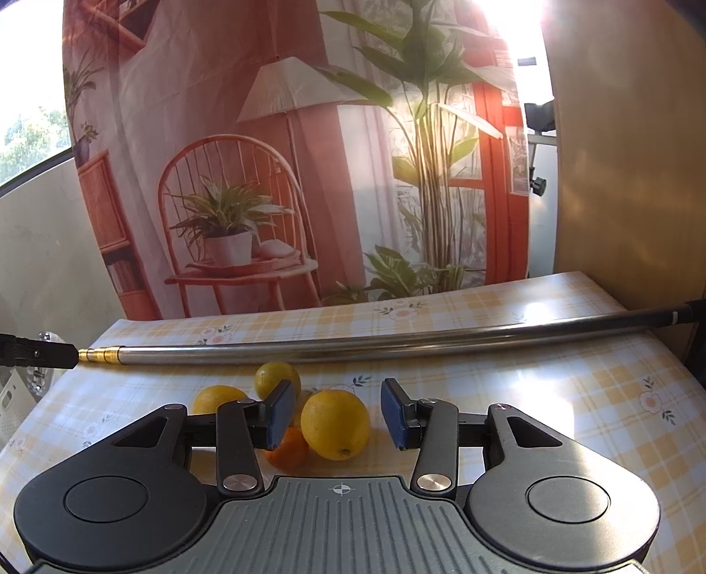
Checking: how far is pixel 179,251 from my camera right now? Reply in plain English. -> 83 centimeters from the camera.
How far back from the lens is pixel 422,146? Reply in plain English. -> Depth: 60 centimeters.
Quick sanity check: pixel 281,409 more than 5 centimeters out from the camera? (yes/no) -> Yes
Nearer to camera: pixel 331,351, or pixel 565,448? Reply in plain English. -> Pixel 565,448 is closer.
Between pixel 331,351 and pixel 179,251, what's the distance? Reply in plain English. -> Close to 67 centimeters.
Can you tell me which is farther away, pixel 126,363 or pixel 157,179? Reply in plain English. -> Pixel 157,179 is further away.
